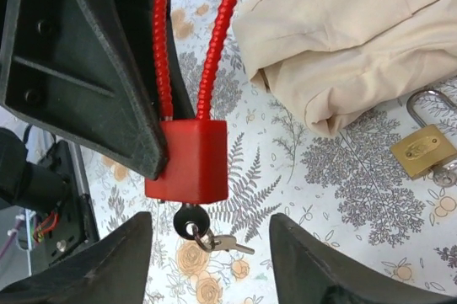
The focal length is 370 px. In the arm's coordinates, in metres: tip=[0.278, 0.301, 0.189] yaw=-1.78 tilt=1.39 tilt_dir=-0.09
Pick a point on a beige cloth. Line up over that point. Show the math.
Beige cloth: at (352, 36)
Going straight down, the gripper lands at: (210, 220)
Error right in the image ≈ 0.057 m
Error up in the image ≈ 0.198 m
Image right, in the arm's axes = (cos(yaw), sin(yaw)) = (cos(-1.78), sin(-1.78)) = (-0.208, -0.978)
Image up, in the arm's axes = (-sin(yaw), cos(yaw)) = (0.978, -0.208)
Move = error right × image right + error up × image up = 0.057 × (-0.208, -0.978) + 0.198 × (0.978, -0.208) = (0.182, -0.097) m
Goal = tip + move = (0.278, 0.301) + (0.182, -0.097) = (0.460, 0.204) m
Distance to move = √(0.182² + (-0.097)²) = 0.206 m
Lined up before moving (within 0.02 m)? 0.206 ≥ 0.02, so no
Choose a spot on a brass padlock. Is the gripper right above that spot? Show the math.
Brass padlock: at (423, 151)
Going straight down, the gripper lands at: (210, 220)
Error right in the image ≈ 0.083 m
Error up in the image ≈ 0.091 m
Image right, in the arm's axes = (cos(yaw), sin(yaw)) = (cos(-1.78), sin(-1.78)) = (-0.208, -0.978)
Image up, in the arm's axes = (-sin(yaw), cos(yaw)) = (0.978, -0.208)
Move = error right × image right + error up × image up = 0.083 × (-0.208, -0.978) + 0.091 × (0.978, -0.208) = (0.072, -0.100) m
Goal = tip + move = (0.278, 0.301) + (0.072, -0.100) = (0.350, 0.201) m
Distance to move = √(0.072² + (-0.100)²) = 0.123 m
Lined up (within 0.02 m)? 0.123 ≥ 0.02, so no
